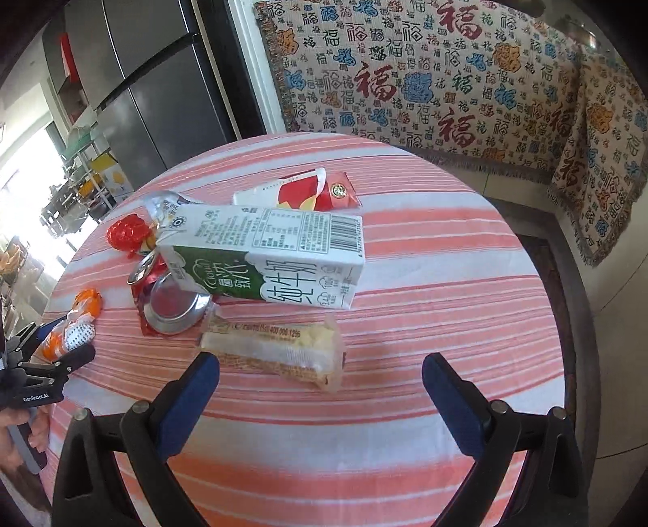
**Question:** Is the spot at (493, 288) nearer than 220 millimeters to the camera or not? (Y/N)
**Answer:** Y.

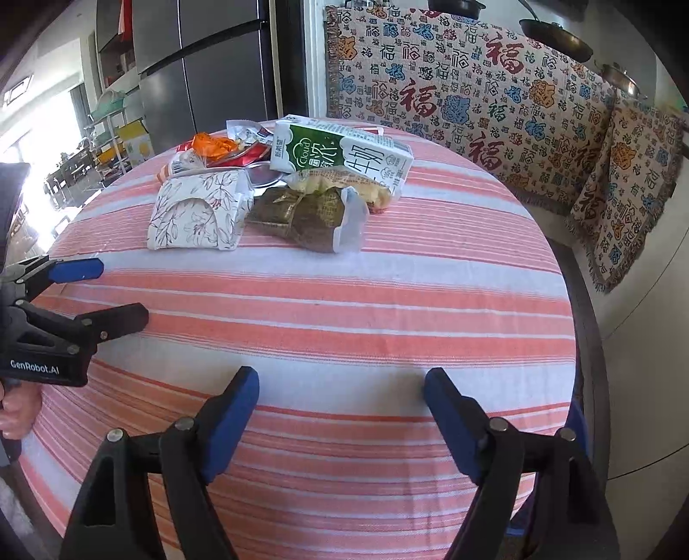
**Question:** Is the spot at (294, 215) nearer than 65 millimeters to the camera or not? (Y/N)
**Answer:** N.

